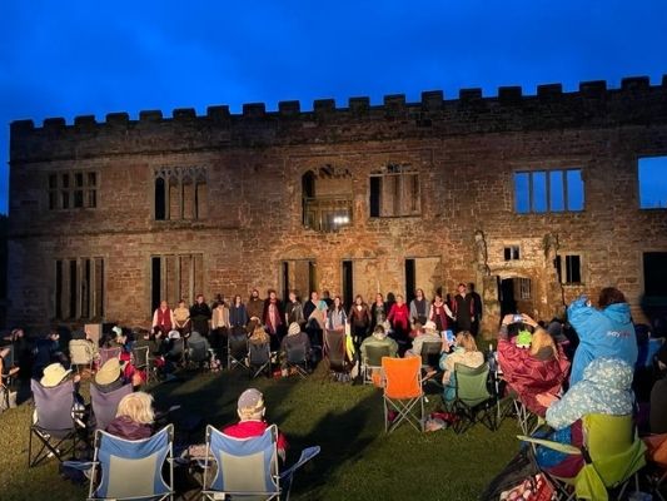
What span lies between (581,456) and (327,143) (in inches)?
550

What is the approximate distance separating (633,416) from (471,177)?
12.6 m

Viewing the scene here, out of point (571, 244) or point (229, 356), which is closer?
point (229, 356)

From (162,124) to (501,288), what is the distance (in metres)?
12.2

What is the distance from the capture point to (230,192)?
17650 mm

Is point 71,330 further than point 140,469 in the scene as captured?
Yes

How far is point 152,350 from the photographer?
11368 millimetres

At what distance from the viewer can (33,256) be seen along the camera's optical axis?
1862 centimetres

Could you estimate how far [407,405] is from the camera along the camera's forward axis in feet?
26.1

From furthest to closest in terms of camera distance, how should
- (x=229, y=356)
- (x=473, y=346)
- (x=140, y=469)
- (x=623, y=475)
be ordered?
(x=229, y=356), (x=473, y=346), (x=140, y=469), (x=623, y=475)

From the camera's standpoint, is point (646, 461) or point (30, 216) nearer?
point (646, 461)

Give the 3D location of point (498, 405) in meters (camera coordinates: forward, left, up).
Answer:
(7.35, -2.16, -2.02)

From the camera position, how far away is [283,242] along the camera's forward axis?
56.7 feet

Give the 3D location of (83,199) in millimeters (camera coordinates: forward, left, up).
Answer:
(18646, 8172, 1657)

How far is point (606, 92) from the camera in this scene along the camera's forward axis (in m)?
15.6

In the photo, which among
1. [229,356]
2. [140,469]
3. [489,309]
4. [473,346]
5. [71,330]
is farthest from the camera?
[71,330]

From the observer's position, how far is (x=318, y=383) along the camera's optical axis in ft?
32.9

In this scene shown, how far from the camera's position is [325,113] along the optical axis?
17.1 meters

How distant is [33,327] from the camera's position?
18.3 meters

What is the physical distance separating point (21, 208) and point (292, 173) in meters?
9.14

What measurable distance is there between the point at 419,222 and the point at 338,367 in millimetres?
7149

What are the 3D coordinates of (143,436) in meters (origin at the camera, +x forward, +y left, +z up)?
(4.92, 1.64, -1.61)

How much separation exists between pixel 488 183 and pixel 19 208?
15024 mm
